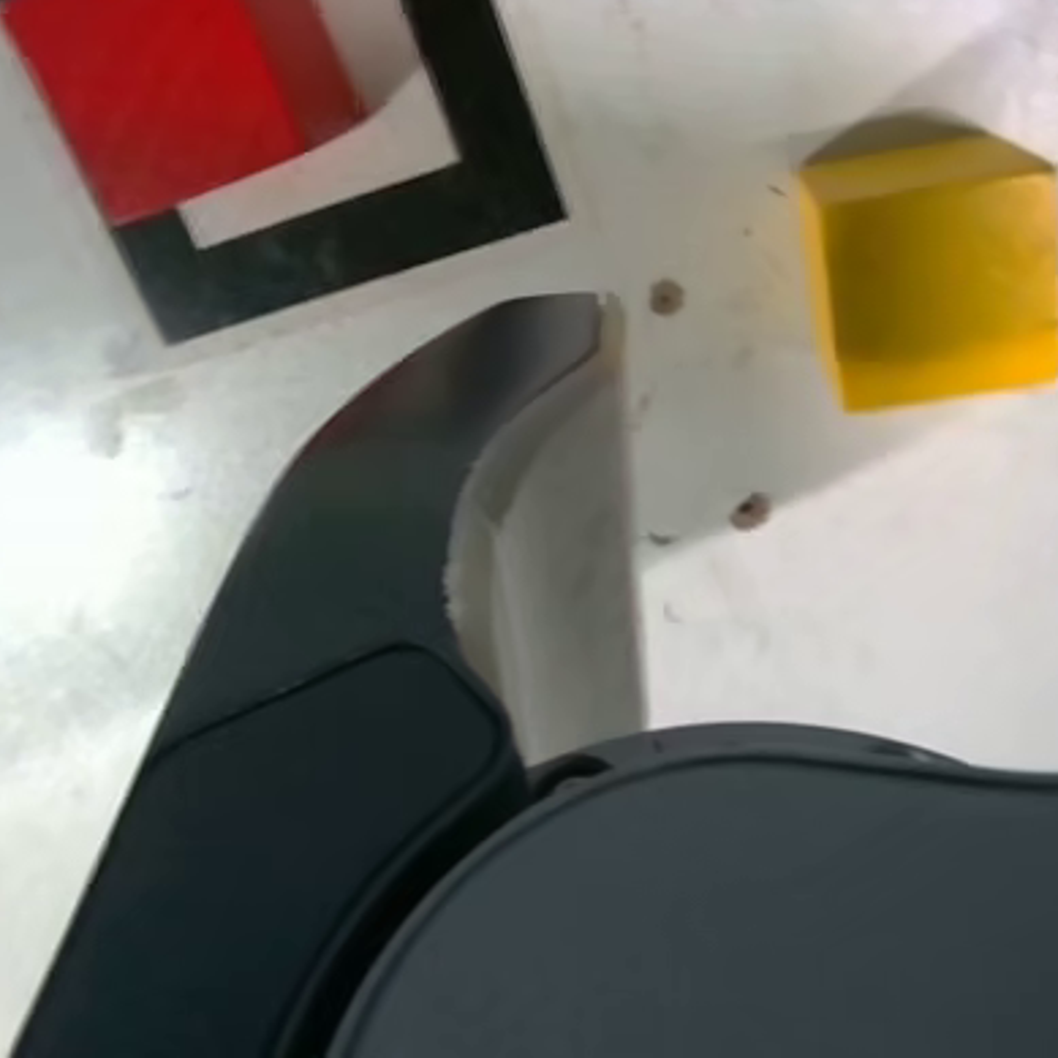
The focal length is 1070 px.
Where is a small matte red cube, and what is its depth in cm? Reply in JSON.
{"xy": [180, 58], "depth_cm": 17.5}
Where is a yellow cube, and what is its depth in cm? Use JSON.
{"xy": [936, 281], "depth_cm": 18.2}
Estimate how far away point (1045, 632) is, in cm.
25.4
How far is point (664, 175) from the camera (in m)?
0.218
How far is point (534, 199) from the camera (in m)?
0.221
